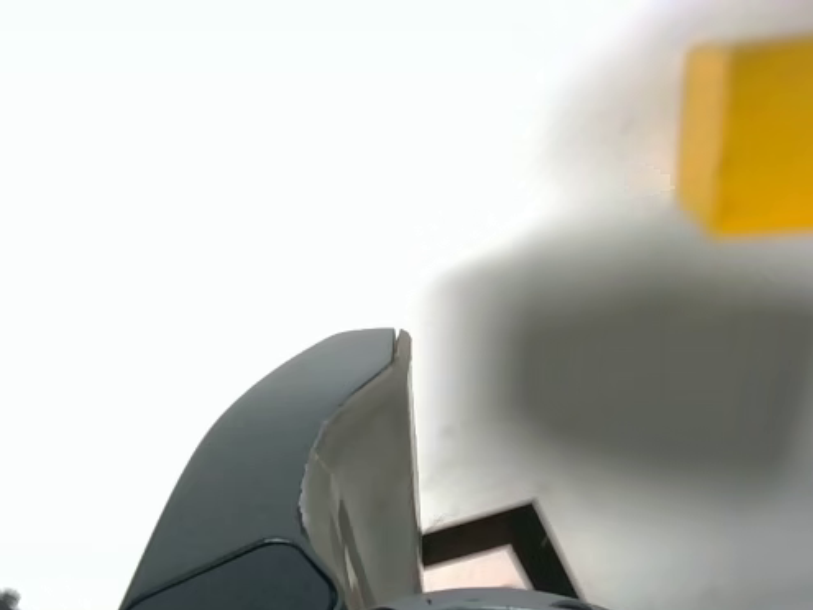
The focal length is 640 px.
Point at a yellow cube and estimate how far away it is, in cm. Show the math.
Location: (803, 130)
Opposite edges: (800, 38), (811, 229)
Span in the image = √((811 − 800)² + (229 − 38)²) = 191 px
True span ≈ 4.0 cm
Depth = focal length × true span ÷ span in the image = 640 × 4.0 ÷ 191 = 13.4 cm
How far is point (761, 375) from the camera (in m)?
0.204
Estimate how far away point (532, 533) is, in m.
0.250
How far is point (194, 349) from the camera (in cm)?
23.2
